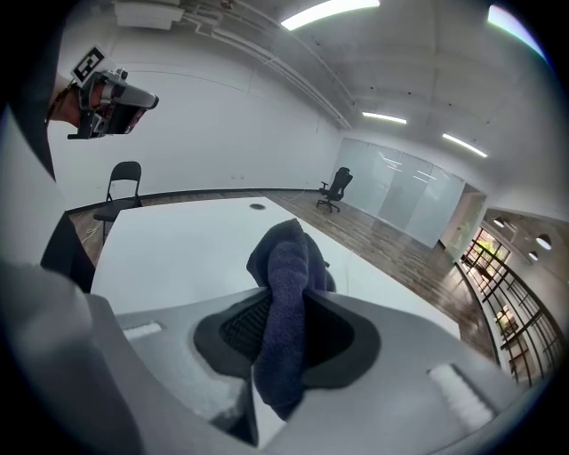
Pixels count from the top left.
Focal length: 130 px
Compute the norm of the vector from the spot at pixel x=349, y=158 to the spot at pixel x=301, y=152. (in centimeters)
~188.3 cm.
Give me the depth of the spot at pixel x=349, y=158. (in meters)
~4.155 m.
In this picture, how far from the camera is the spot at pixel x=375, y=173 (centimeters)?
~368.1 cm.
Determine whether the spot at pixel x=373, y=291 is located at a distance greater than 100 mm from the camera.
Yep.
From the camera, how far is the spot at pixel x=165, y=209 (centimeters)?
~33.9 cm.
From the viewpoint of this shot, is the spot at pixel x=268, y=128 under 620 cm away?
Yep.
